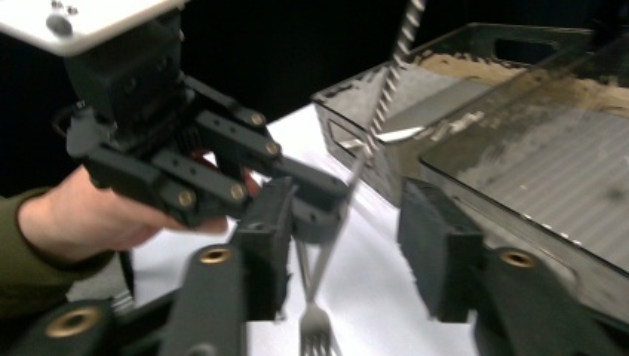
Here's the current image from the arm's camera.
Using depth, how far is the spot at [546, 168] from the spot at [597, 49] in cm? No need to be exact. 12
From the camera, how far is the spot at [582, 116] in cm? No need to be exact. 33
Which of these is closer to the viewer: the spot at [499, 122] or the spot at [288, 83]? spot at [499, 122]
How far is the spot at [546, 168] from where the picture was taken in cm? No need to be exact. 30
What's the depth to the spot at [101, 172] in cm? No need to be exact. 15
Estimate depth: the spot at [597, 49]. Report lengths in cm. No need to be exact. 29
